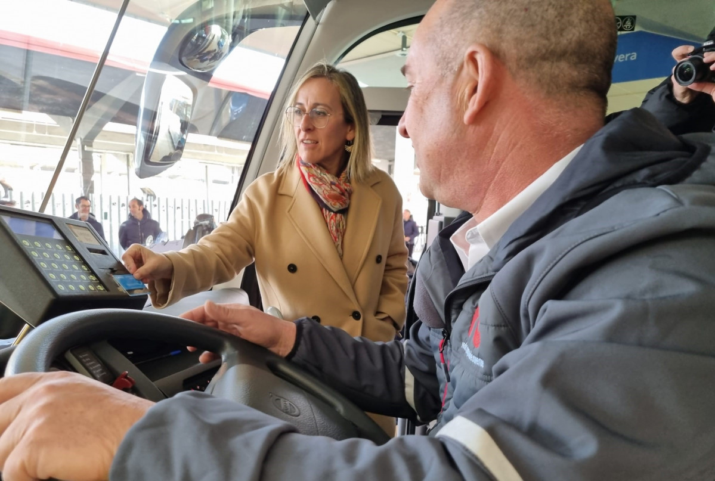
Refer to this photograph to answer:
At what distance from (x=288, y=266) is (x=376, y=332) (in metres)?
0.44

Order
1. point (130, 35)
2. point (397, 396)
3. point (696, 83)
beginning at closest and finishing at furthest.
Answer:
point (397, 396), point (696, 83), point (130, 35)

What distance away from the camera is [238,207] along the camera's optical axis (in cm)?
200

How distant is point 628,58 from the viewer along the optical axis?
427 cm

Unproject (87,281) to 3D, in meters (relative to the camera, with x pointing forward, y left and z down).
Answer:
(0.97, 0.52, 0.08)

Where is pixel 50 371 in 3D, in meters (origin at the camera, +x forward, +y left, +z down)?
(0.66, 0.40, 0.17)

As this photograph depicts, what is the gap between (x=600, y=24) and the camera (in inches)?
36.5

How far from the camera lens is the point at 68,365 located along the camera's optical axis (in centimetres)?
77

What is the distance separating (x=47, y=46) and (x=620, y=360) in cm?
252

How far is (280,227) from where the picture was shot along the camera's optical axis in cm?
202

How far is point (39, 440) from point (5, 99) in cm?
219

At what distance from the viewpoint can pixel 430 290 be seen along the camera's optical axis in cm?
106

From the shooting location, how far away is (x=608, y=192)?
700 millimetres

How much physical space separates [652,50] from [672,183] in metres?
4.35

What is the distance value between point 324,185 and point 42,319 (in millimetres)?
1281

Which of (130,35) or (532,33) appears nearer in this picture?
(532,33)

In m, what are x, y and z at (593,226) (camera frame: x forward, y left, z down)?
(0.62, -0.29, -0.02)

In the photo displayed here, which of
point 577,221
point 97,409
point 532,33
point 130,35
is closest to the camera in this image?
point 97,409

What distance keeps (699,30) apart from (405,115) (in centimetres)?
433

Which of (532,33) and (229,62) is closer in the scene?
(532,33)

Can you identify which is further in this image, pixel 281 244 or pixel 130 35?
pixel 130 35

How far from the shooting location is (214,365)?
1.00 metres

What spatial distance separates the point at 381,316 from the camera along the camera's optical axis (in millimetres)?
2053
